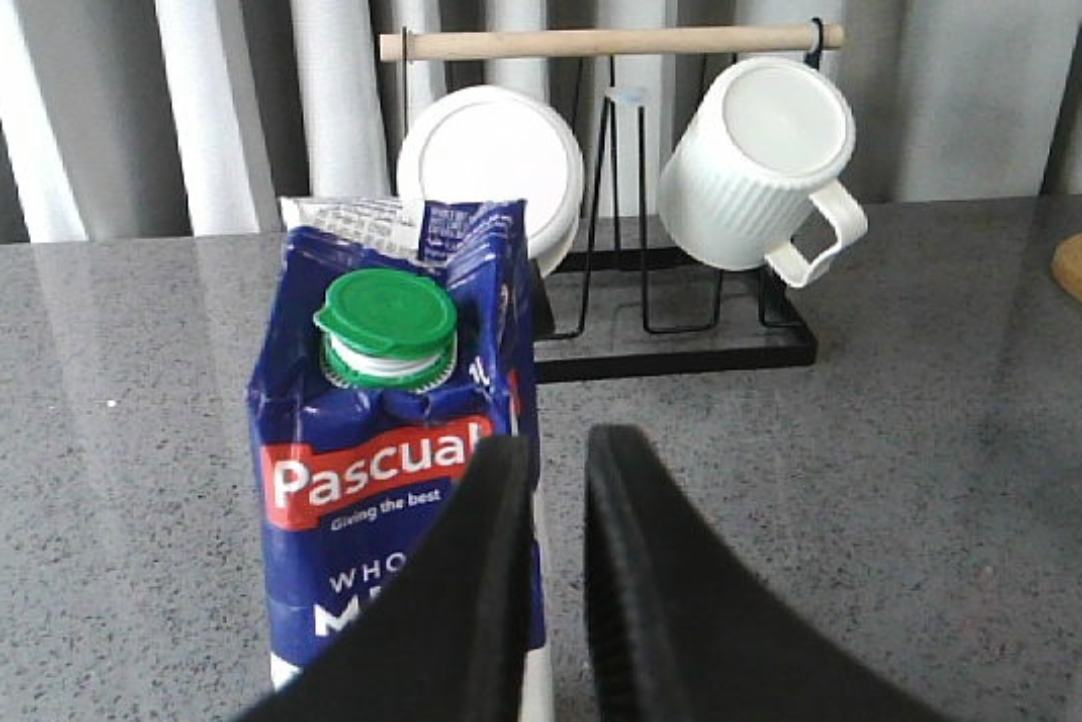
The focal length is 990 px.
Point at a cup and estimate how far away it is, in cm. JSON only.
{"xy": [765, 148], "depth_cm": 48.0}
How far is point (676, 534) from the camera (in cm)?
8.7
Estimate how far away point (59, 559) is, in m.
0.423
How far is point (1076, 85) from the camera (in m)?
0.760
